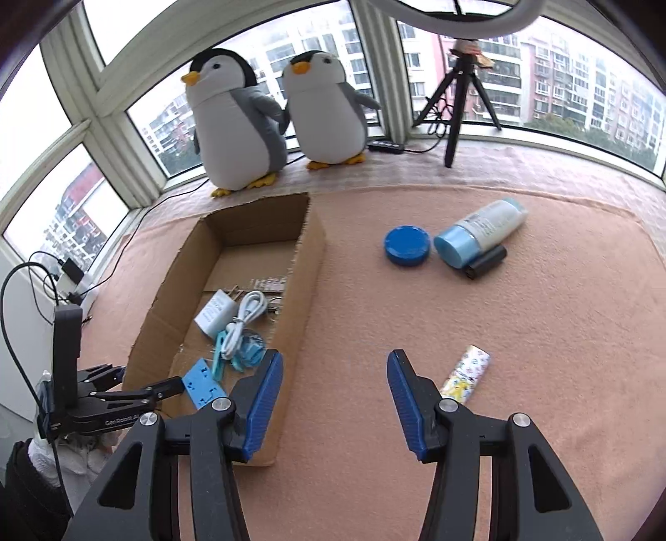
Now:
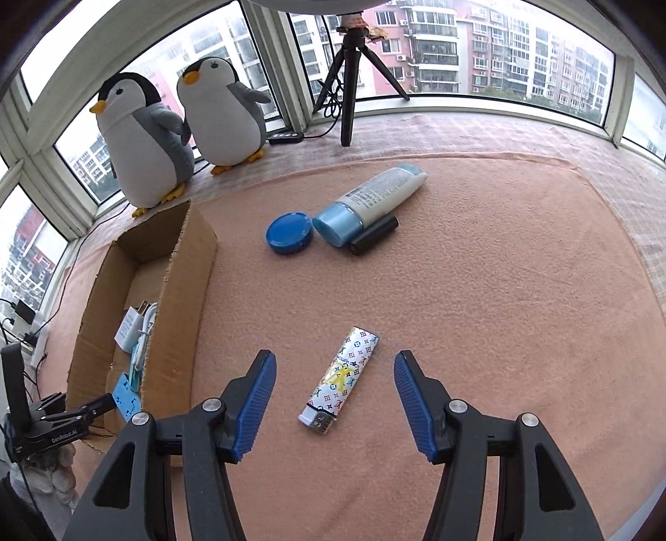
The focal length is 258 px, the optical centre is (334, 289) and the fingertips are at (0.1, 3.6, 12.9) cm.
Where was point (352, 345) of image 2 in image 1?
[470, 362]
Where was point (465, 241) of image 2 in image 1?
[556, 281]
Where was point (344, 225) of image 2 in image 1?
[465, 248]
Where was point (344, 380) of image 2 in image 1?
[461, 393]
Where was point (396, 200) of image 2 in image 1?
[505, 233]
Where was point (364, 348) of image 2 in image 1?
[480, 365]
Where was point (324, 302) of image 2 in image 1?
[442, 319]
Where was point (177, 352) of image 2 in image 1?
[288, 347]
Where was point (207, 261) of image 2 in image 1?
[318, 258]
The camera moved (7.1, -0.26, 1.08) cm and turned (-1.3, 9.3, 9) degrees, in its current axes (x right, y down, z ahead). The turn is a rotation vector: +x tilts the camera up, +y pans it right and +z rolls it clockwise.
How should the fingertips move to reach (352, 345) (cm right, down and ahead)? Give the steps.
Match in image 1: (470, 362)
Lens distortion: too large to triangulate
Depth: about 18.1 cm
Right of the camera = (x - centre x) * depth / focal length = (352 - 334) * 18.1 / 258 = 1.3 cm
Down from the camera = (y - centre y) * depth / focal length = (345 - 289) * 18.1 / 258 = 3.9 cm
Offset = (right, down, depth) - fingertips = (1.3, 3.9, 18.1) - (0.1, 3.6, 12.9) = (1.2, 0.3, 5.2) cm
If I closed now, would that point be between the fingertips? no
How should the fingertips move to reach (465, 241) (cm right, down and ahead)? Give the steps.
Match in image 1: (556, 281)
Lens distortion: too large to triangulate
Depth: about 21.8 cm
Right of the camera: about 12.4 cm
Down from the camera: about -4.4 cm
Offset = (right, down, depth) - fingertips = (12.4, -4.4, 21.8) - (0.1, 3.6, 12.9) = (12.3, -8.0, 8.9) cm
If I closed now, would that point be between the fingertips? no
